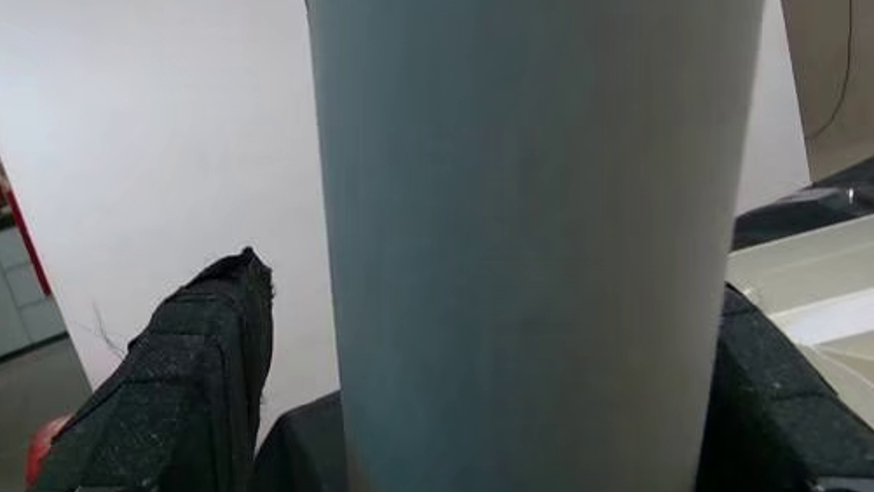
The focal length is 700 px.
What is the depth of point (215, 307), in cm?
8.2
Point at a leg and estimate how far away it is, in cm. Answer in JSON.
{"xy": [531, 229], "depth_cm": 5.4}
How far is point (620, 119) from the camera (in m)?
0.052
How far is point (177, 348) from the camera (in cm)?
7.4
